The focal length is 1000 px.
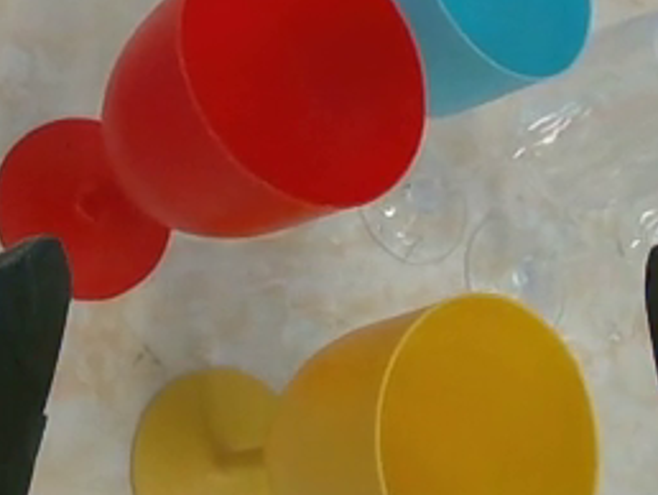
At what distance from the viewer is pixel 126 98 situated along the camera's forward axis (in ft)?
0.92

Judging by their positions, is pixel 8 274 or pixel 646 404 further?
pixel 646 404

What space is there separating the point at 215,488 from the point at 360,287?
0.12 meters

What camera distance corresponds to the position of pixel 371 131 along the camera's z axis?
0.30 meters

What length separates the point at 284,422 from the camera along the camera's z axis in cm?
30.5

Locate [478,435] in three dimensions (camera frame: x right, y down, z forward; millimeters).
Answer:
(48, 60, 328)

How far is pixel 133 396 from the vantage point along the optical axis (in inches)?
15.83

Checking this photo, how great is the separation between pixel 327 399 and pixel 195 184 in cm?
7.0

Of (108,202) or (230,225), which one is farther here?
(108,202)

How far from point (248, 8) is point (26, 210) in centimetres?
13.6

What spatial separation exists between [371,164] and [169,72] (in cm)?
7.0

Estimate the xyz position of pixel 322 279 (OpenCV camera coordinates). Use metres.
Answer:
(-0.003, 0.014, 0.463)

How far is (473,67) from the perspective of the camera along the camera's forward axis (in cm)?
31.9

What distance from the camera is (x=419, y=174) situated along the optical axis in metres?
0.51

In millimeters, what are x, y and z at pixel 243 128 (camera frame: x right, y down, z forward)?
(-29, -40, 334)

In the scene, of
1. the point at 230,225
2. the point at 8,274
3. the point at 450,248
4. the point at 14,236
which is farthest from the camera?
the point at 450,248

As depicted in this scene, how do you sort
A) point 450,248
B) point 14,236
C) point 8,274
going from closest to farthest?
1. point 8,274
2. point 14,236
3. point 450,248

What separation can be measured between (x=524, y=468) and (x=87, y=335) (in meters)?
0.18

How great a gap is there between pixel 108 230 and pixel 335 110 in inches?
5.16

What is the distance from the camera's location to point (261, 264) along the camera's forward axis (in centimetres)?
44.6

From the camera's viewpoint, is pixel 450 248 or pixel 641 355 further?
pixel 641 355

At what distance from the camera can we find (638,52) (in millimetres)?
350

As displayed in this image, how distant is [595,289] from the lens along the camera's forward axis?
1.847ft
